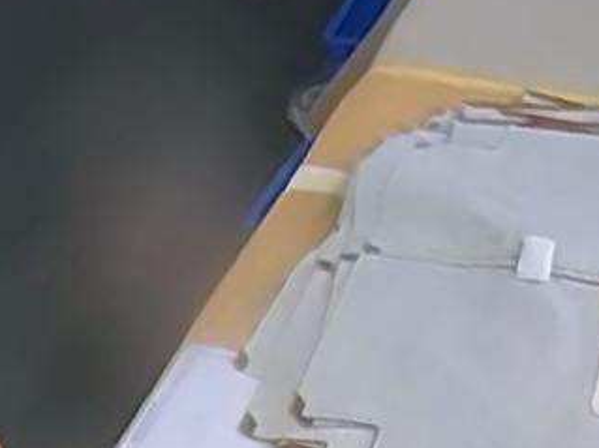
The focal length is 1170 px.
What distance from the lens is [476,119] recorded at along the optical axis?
821mm

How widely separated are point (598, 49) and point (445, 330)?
35.39 inches

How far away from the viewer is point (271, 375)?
0.65 m

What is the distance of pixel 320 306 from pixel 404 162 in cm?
13.6

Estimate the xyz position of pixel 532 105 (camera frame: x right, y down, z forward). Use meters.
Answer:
(0.170, -0.087, 0.846)

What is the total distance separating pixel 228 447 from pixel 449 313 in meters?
0.14

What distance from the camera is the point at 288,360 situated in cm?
65.1

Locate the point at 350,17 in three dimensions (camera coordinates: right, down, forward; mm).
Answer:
(85, -341, 1950)

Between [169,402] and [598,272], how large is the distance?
0.816ft

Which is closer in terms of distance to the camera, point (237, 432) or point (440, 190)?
point (237, 432)

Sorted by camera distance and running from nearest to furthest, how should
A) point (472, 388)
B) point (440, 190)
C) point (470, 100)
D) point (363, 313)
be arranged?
point (472, 388) → point (363, 313) → point (440, 190) → point (470, 100)

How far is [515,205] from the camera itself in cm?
71.4

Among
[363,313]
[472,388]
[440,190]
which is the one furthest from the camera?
[440,190]

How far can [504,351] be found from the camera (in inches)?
24.02

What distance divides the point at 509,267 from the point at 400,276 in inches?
2.49

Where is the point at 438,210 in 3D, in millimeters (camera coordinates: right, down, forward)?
(84, -8, 703)

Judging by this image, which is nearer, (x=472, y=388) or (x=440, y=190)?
(x=472, y=388)

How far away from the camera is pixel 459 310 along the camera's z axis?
2.101ft

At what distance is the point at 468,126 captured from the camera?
31.66 inches

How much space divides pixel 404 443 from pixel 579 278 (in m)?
0.15

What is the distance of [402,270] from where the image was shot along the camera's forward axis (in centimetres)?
67.7

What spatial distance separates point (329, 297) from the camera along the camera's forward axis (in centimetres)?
68.4
